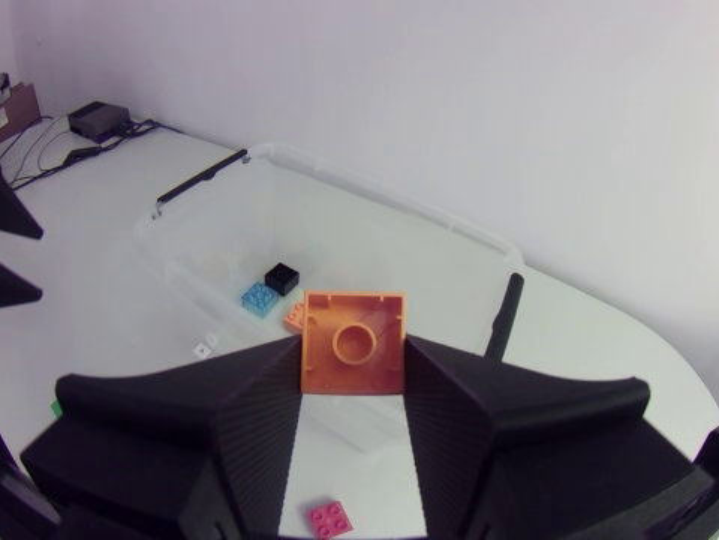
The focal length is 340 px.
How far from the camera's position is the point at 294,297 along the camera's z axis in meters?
0.422

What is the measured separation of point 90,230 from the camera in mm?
450

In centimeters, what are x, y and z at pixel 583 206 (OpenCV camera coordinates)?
(34.2, -9.3, 43.2)

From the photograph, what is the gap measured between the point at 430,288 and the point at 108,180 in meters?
0.654

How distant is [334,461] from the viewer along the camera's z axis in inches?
11.64

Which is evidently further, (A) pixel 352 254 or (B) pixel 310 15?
(B) pixel 310 15

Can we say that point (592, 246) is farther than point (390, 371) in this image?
Yes

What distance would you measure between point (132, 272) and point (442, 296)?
16.30 inches

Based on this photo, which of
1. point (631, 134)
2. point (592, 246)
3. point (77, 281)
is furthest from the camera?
point (592, 246)

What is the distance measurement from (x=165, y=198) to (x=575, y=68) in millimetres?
494

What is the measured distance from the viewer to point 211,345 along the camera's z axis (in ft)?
1.183

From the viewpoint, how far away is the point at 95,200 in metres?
0.501

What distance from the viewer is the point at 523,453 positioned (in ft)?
0.128

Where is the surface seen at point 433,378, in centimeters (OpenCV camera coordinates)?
(1.6, 2.4, 7.0)

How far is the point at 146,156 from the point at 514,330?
0.782 meters

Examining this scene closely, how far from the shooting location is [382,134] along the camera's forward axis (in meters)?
0.512

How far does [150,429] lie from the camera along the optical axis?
0.038 m
